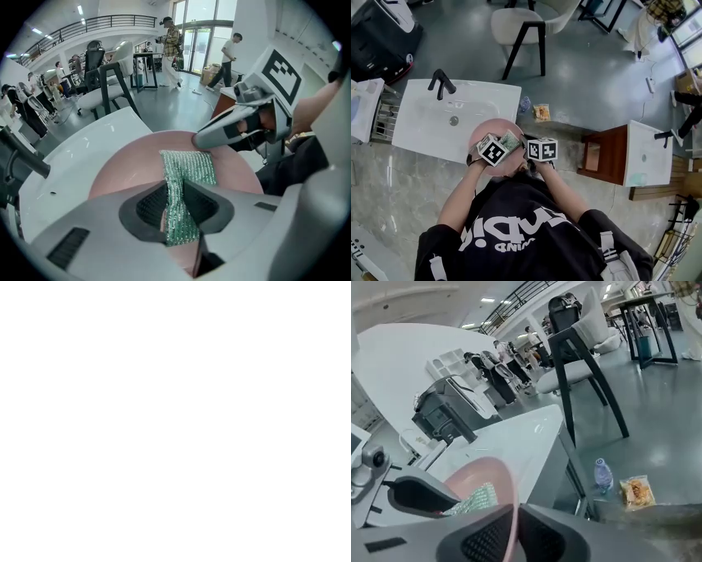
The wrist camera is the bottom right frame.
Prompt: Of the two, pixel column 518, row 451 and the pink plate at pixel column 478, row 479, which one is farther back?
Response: Pixel column 518, row 451.

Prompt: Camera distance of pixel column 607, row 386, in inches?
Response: Roughly 20.3 inches.

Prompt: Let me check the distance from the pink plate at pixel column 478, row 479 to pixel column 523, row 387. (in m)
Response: Roughly 3.538 metres.

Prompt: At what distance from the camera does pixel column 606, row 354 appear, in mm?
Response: Roughly 2396 millimetres.

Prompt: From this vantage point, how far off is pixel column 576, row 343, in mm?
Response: Roughly 459 millimetres.

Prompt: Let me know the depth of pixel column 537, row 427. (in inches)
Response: Roughly 10.2 inches.

